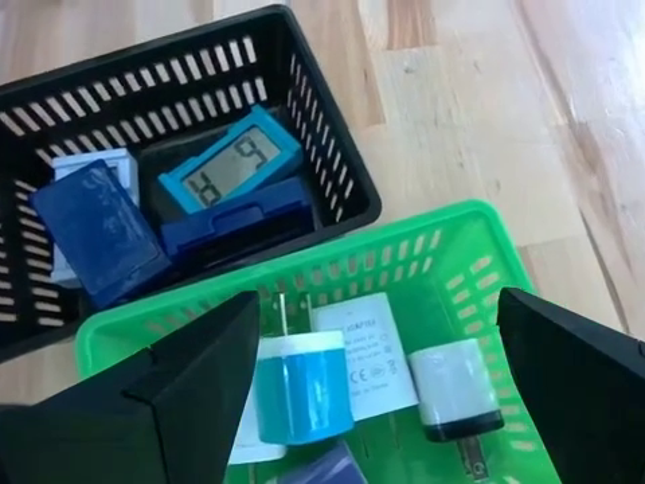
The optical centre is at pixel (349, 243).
Query: How many mm is the white plug from the camera along each axis? The axes are x right, y down, z forward; give signed x, y, z.
Result: 39, 57, 163
Query: Find the teal-and-white cylinder in the camera frame (x right, y down, z forward) and report its coordinates in mm.
Result: -15, 49, 144
Query: Find the blue display in the camera frame (x right, y down, z forward) and report its coordinates in mm.
Result: -56, -33, 212
